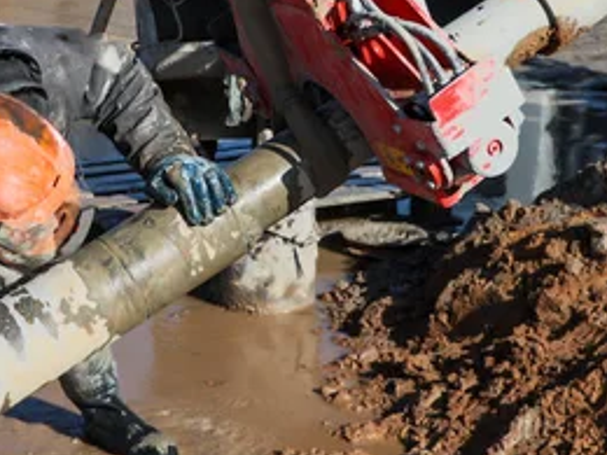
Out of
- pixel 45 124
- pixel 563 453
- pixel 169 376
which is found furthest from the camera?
pixel 169 376

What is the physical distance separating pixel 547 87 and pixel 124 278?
4.61 metres

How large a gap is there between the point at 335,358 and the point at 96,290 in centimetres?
160

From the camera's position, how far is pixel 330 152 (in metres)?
4.24

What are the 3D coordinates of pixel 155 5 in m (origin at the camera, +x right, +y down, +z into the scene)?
(-0.52, -0.78, 6.14)

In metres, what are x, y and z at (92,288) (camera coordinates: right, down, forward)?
(-0.48, 0.14, 3.94)

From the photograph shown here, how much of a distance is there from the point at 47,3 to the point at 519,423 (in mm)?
6895

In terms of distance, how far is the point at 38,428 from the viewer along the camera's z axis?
16.3 feet

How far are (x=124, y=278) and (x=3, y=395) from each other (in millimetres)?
379

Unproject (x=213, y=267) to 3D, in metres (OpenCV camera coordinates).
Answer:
(-0.21, 0.09, 4.12)

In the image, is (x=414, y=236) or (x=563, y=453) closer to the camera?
(x=563, y=453)

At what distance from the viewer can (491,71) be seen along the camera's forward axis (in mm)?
3928

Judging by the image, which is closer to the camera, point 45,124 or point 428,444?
point 45,124

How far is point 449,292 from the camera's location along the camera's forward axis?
5.36 meters

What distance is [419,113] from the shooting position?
156 inches

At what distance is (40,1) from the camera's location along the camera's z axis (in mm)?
10909

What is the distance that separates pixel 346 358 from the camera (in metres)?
5.37

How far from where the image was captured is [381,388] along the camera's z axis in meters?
5.14

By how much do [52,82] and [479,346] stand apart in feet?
5.48

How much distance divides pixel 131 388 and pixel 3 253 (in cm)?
151

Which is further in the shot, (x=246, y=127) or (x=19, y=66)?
(x=246, y=127)

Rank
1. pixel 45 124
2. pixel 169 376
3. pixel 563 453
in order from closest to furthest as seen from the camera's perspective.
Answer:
pixel 45 124
pixel 563 453
pixel 169 376

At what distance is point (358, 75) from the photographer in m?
4.07
